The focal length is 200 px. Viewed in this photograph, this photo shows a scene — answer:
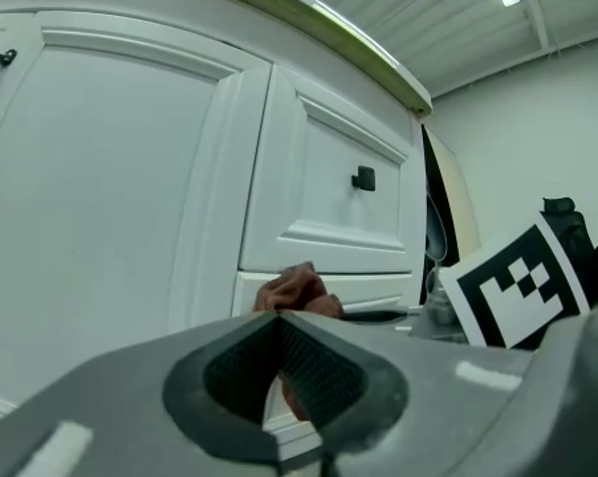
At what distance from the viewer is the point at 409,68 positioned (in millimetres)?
1880

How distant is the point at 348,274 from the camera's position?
243 mm

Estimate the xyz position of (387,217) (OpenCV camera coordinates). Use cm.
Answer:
(13.4, -2.8, 29.1)

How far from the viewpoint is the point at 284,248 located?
0.190 meters

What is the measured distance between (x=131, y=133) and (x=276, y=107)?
0.139m

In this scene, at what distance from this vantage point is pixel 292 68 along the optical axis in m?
0.188

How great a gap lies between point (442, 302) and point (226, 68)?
25.6cm

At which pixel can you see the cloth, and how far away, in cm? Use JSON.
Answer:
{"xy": [299, 294], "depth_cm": 16.0}

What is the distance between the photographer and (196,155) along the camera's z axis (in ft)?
0.469

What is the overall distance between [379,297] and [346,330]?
0.206 metres

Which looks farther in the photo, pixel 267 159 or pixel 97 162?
pixel 267 159

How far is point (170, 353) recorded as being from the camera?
0.207 ft

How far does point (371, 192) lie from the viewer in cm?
27.0

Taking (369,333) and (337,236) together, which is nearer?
(369,333)

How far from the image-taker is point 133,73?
0.103 metres

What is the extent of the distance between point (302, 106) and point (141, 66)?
17.2cm

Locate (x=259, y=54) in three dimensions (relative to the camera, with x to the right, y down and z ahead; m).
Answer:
(-0.039, -0.203, 0.164)

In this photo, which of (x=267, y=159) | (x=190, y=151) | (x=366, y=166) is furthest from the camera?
(x=366, y=166)
